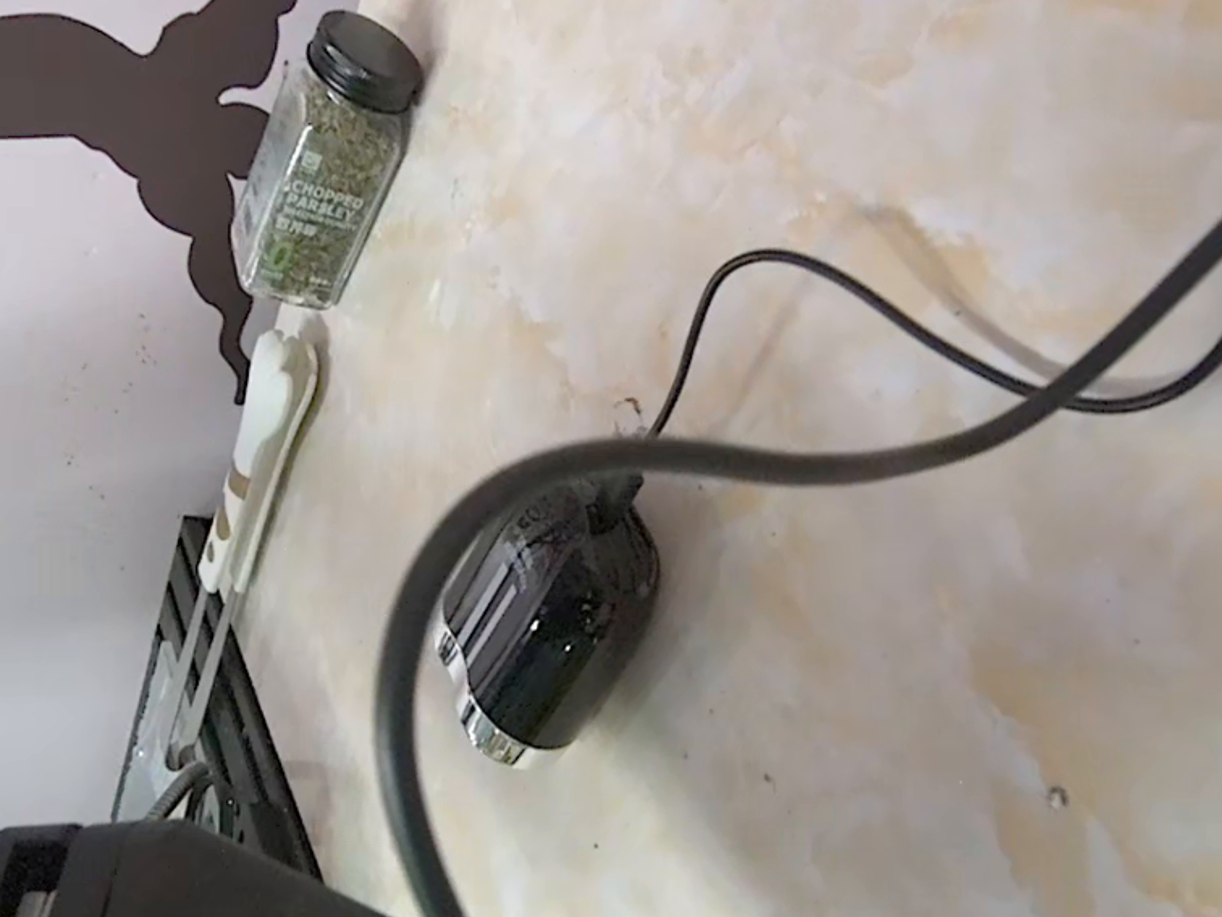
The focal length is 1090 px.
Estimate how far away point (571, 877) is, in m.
0.297
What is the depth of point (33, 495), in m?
0.611
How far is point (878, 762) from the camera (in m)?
0.215
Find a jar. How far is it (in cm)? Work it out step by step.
Position in the image: (341, 107)
Endpoints: (262, 138), (390, 181)
Apparent size = sqrt((390 - 262)^2 + (181 - 138)^2) = 135 px
Actual size ≈ 5.3 cm
Distance from the camera = focal length * actual size / apparent size = 1090 * 5.3 / 135 = 42.8 cm
